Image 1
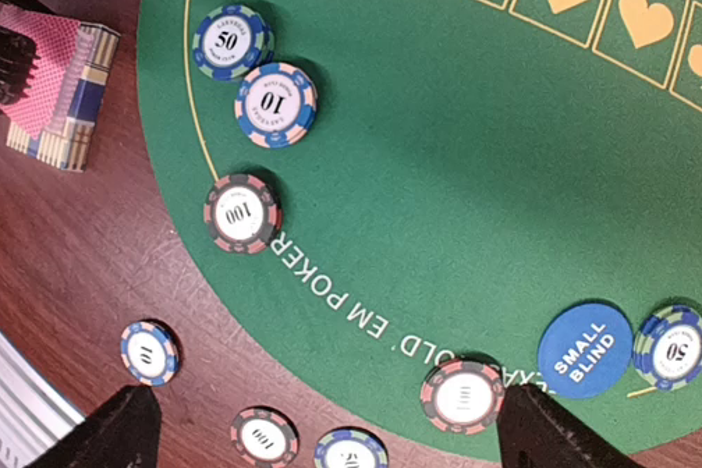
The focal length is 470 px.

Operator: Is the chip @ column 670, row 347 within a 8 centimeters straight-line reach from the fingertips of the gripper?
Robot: no
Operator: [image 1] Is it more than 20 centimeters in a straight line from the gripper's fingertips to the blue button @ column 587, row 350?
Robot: no
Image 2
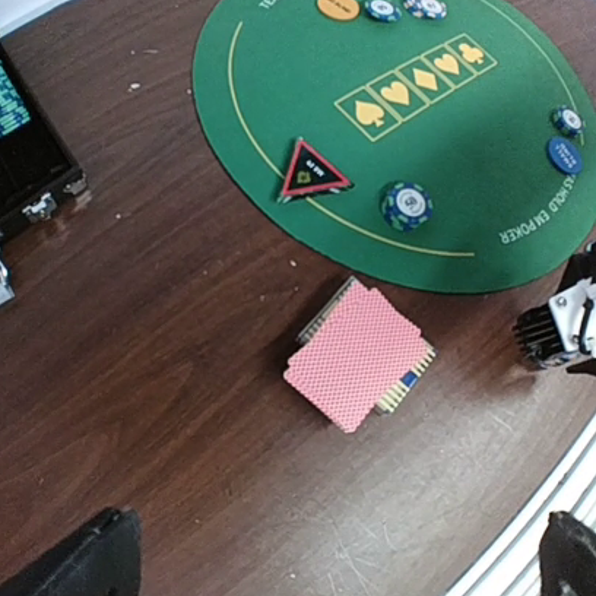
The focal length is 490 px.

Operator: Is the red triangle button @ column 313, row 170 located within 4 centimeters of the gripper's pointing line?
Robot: yes
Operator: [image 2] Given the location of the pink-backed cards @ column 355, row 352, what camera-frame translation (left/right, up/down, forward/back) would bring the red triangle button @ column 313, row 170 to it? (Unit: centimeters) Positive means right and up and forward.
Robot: +3.3, -14.9, -6.5
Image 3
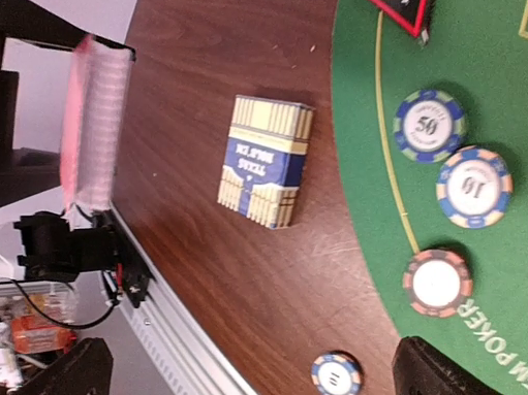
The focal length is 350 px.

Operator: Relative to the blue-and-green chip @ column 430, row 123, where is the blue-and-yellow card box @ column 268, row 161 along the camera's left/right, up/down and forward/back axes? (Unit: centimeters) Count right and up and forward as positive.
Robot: -8.2, -1.7, +8.5
